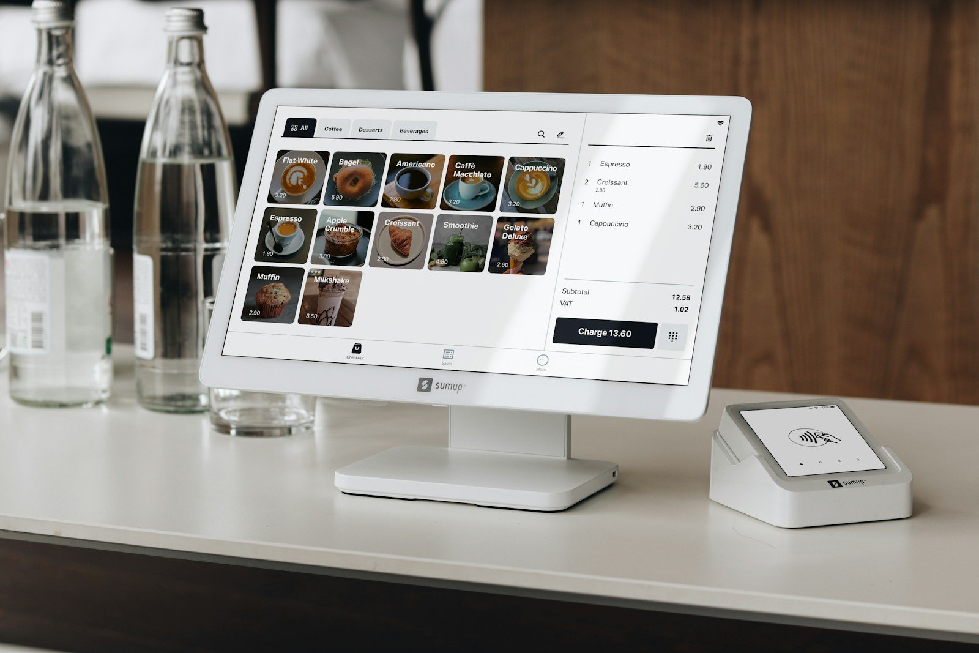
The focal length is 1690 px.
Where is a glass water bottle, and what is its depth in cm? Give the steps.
Location: (180, 223)
Endpoints: (169, 411), (192, 9)
Size in the image = √((192 − 169)² + (411 − 9)²) = 403 px
Real size ≈ 28.6 cm
Depth = focal length × real size ÷ size in the image = 1690 × 28.6 ÷ 403 = 119.9 cm
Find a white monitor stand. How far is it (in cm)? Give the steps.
Location: (487, 465)
Endpoints: (336, 473), (614, 463)
Size in the image = √((614 − 336)² + (473 − 463)²) = 278 px
Real size ≈ 16.7 cm
Depth = focal length × real size ÷ size in the image = 1690 × 16.7 ÷ 278 = 101.5 cm
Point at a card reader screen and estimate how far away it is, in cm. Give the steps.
Location: (812, 440)
Endpoints: (741, 415), (885, 466)
Size in the image = √((885 − 741)² + (466 − 415)²) = 153 px
Real size ≈ 8.8 cm
Depth = focal length × real size ÷ size in the image = 1690 × 8.8 ÷ 153 = 97.2 cm
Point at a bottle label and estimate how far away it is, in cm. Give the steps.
Location: (143, 305)
Endpoints: (141, 254), (145, 357)
Size in the image = √((145 − 141)² + (357 − 254)²) = 103 px
Real size ≈ 7.3 cm
Depth = focal length × real size ÷ size in the image = 1690 × 7.3 ÷ 103 = 119.8 cm
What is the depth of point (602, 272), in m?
0.989
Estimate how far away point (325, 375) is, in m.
1.016
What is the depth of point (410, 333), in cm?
101.2
